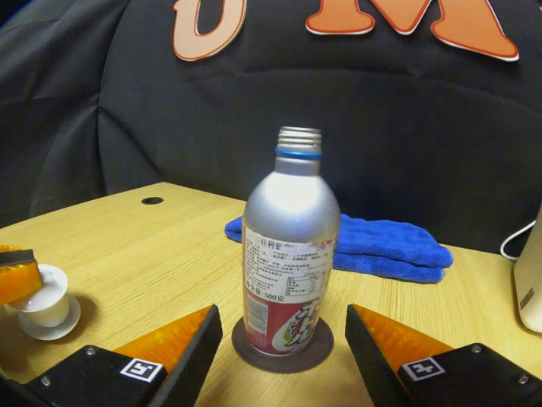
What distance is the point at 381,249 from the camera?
0.295 m

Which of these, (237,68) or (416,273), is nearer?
(416,273)

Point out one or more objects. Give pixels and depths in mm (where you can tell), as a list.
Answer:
- silver water bottle (290,231)
- teacup (49,305)
- wooden tabletop (157,262): 298 mm
- dark round coaster (319,353): 172 mm
- folded blue towel (378,246): 300 mm

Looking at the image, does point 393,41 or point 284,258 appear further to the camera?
point 393,41

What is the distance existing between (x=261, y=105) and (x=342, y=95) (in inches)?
6.13

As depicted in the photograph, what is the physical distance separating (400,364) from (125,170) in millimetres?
754

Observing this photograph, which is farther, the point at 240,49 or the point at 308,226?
the point at 240,49

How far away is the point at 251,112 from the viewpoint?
0.440 metres

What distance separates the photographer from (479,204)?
11.90 inches

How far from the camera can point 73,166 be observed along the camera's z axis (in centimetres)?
63.3

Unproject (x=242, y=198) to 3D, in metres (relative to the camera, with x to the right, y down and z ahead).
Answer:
(-0.065, -0.014, 0.559)

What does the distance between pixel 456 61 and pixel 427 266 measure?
1.169 ft

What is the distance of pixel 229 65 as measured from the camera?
1.342 feet

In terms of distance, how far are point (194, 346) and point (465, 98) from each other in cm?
44.8

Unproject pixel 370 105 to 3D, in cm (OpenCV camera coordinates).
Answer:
(15.1, -17.2, 32.5)

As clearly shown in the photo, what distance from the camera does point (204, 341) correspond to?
10.5 cm

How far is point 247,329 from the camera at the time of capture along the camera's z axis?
0.168 metres

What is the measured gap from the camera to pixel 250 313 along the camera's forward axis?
155 millimetres
